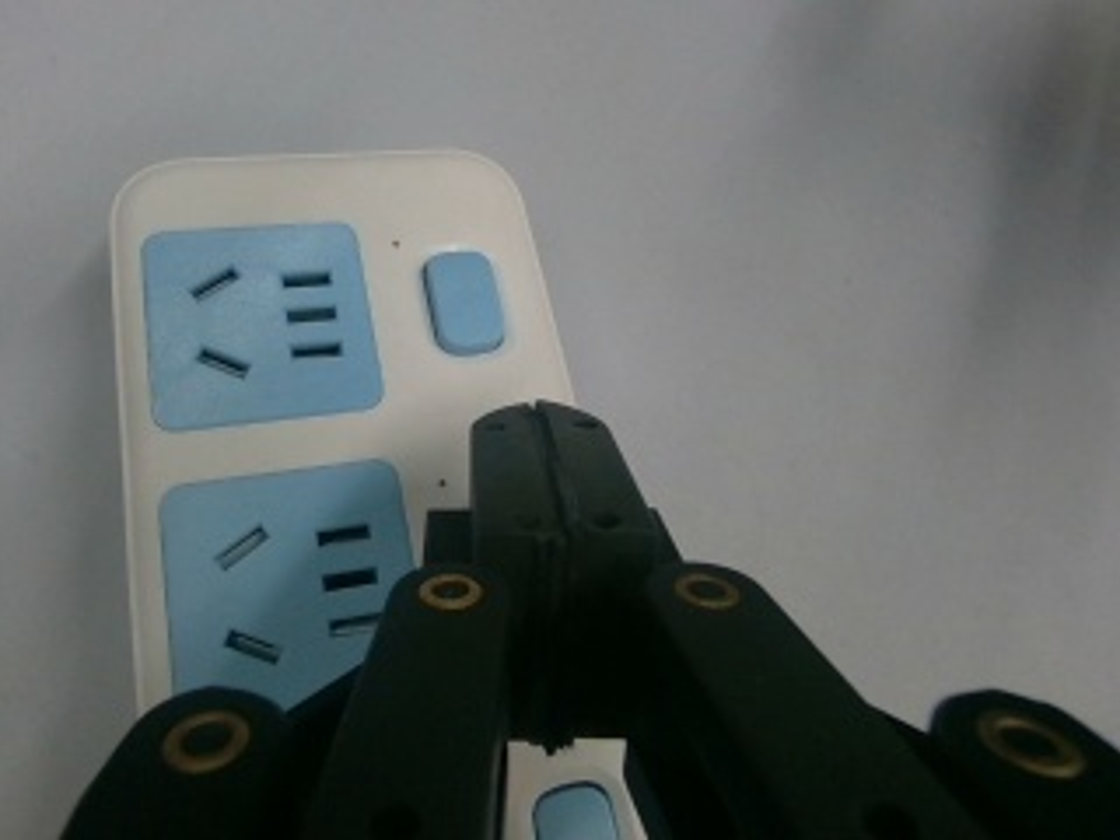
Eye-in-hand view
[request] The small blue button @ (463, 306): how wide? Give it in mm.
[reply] 11 millimetres
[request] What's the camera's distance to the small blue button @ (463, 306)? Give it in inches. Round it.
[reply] 5 inches
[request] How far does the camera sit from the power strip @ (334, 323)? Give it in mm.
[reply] 123 millimetres
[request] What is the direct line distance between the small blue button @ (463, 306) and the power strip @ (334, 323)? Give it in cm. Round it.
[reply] 2 centimetres
